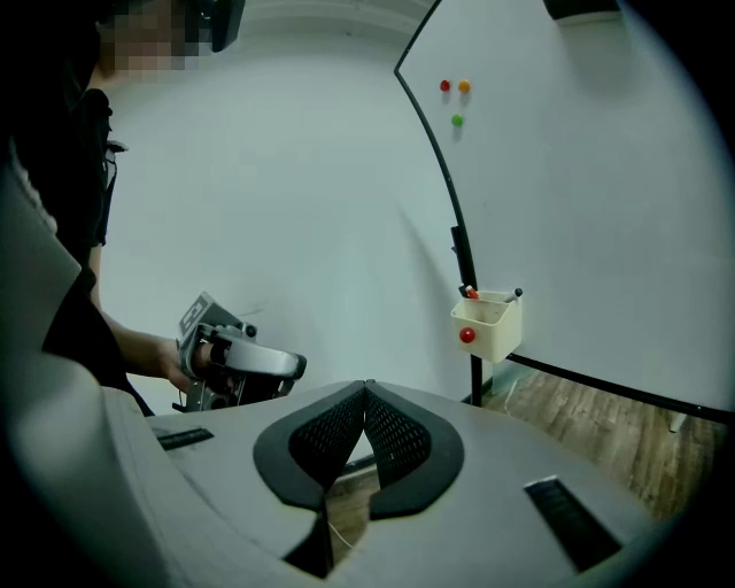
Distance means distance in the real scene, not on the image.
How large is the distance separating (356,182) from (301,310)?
0.630 metres

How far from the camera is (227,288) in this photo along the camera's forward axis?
0.578 metres

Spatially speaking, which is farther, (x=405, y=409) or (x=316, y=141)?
(x=316, y=141)

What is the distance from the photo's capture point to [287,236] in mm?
648

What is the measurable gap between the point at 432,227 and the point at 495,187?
2.067ft

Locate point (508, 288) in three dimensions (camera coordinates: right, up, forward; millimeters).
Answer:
(287, 8, 300)

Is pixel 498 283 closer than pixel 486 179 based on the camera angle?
No

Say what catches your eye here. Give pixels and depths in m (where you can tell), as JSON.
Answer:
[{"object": "box", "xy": [490, 324]}, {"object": "red-capped marker", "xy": [469, 292], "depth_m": 0.346}]

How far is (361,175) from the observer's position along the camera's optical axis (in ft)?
2.411

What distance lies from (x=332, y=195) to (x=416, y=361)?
0.900m

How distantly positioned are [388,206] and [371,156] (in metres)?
0.286

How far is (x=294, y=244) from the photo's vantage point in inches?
25.89

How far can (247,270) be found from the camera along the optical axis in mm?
602

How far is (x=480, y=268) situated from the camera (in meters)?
0.356

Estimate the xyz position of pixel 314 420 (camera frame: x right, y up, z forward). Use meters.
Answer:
(-0.022, -0.053, 0.061)

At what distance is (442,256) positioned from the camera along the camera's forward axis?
2.917ft

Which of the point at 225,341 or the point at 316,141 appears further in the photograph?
the point at 316,141

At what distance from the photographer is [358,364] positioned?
75.7 centimetres
